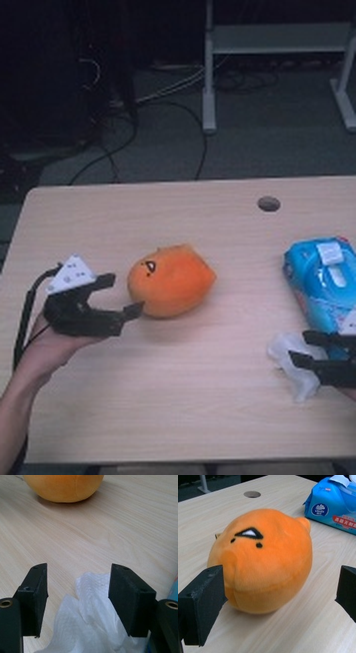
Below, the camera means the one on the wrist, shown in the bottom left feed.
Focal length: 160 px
(1) The surface at <59, 599> or the wipe at <89, 611>, which one's closer?
Solution: the wipe at <89, 611>
(2) Estimate depth: the surface at <67, 634>. Report lengths in millimetres.
Solution: 141 mm
(3) How far does the camera sit from the surface at <109, 632> in millimetres?
Solution: 137 mm
(4) Which is farther out, the surface at <59, 506> or the surface at <157, 630>?
Solution: the surface at <59, 506>
